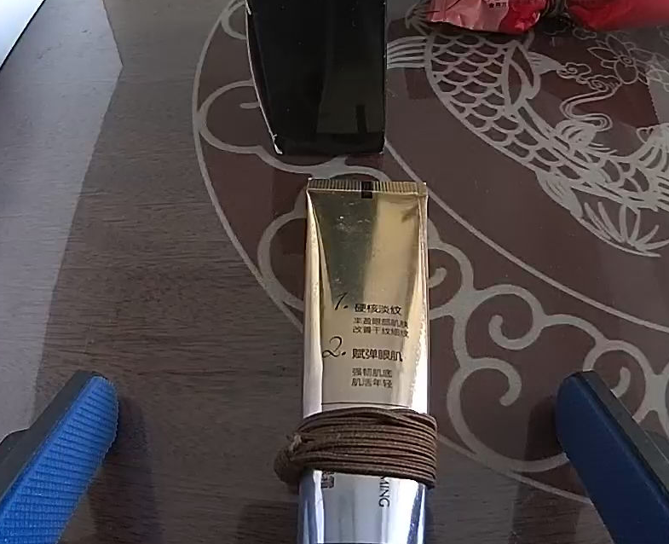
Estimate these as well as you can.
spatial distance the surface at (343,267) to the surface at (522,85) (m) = 0.110
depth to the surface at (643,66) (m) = 0.179
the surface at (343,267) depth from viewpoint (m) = 0.110
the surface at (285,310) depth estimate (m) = 0.129
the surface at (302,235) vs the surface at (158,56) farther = surface at (158,56)
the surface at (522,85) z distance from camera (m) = 0.171
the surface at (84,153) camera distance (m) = 0.157
